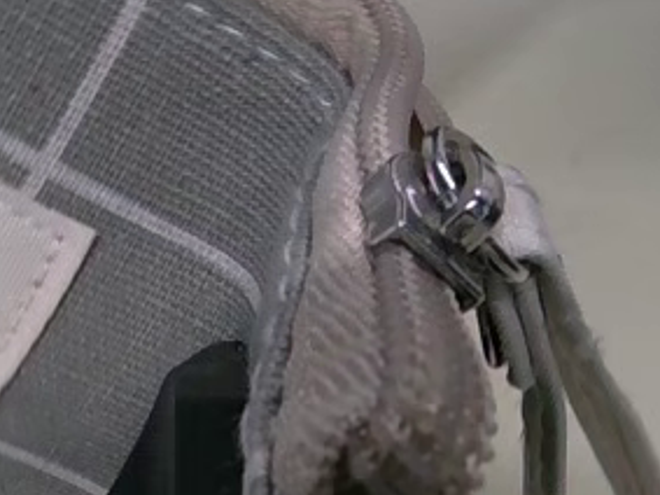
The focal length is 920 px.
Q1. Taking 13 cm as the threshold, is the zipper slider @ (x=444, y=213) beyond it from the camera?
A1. no

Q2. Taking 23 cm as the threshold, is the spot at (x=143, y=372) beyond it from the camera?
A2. no

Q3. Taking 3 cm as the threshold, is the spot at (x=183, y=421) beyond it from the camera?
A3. yes

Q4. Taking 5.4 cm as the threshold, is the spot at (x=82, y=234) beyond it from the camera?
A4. yes

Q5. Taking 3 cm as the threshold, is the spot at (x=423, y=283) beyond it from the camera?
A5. yes

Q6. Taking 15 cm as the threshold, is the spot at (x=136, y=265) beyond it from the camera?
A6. no

